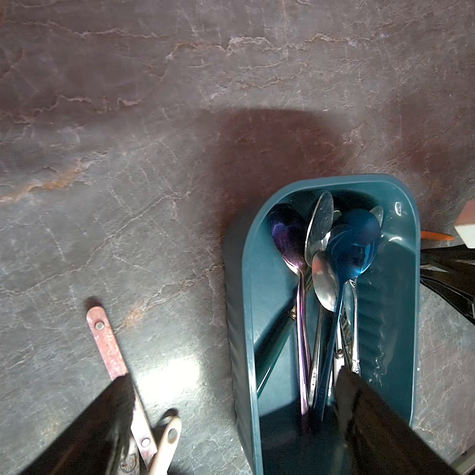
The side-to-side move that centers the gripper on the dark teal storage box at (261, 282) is 2.2 cm right.
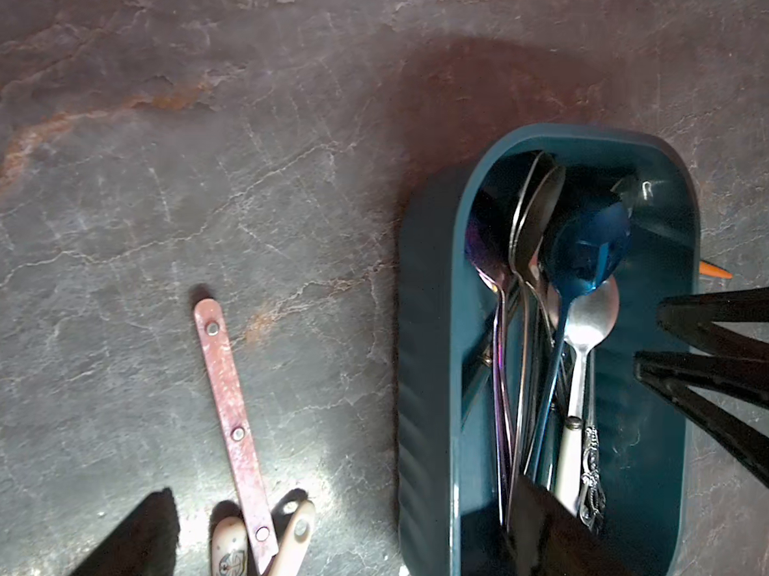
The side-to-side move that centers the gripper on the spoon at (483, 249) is 7.4 cm right.
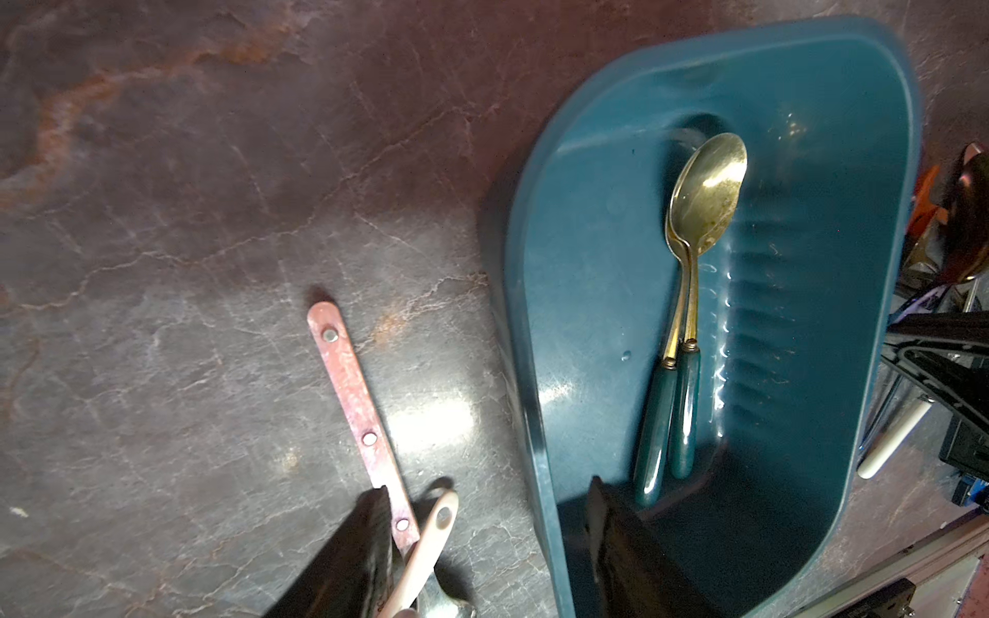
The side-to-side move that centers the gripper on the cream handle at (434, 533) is 2.7 cm left.
